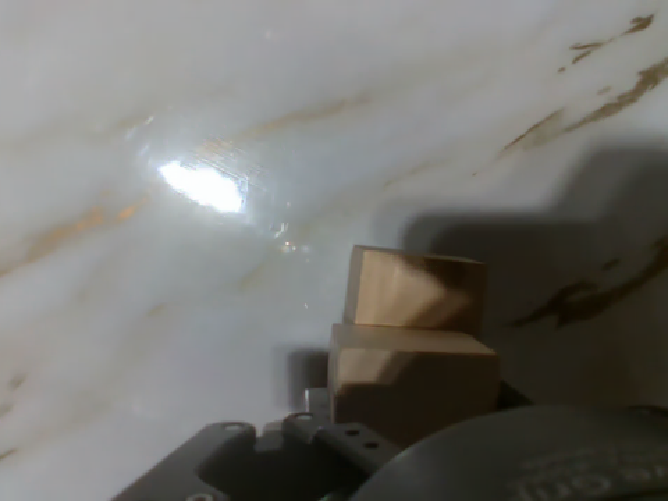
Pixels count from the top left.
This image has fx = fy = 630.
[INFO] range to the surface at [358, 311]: 24.0 centimetres
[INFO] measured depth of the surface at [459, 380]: 18.3 centimetres
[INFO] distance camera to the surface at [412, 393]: 18.2 centimetres
